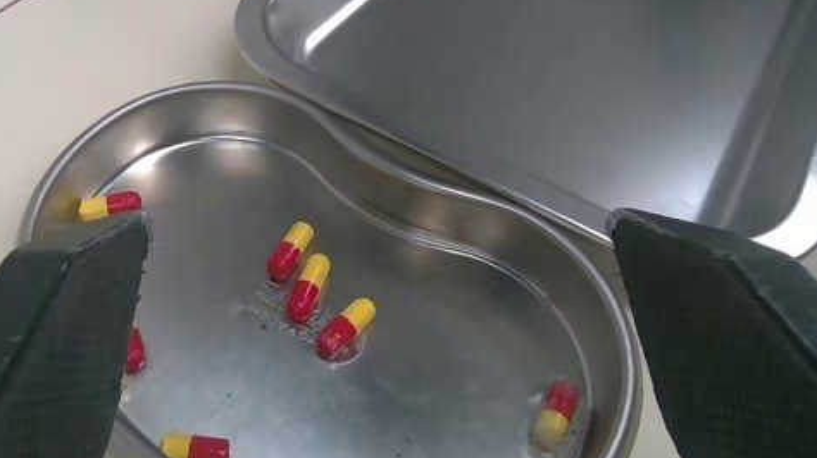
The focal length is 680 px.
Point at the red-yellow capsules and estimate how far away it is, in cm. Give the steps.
Pixel: (314, 279)
Edge pixels: (294, 322), (321, 255)
Apparent size = √((321 - 294)² + (322 - 255)²) = 72 px
Real size ≈ 2.2 cm
Depth = focal length · real size / apparent size = 680 · 2.2 / 72 = 20.8 cm
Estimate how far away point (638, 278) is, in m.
0.092
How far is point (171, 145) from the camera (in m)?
0.235
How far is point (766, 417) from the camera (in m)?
0.067
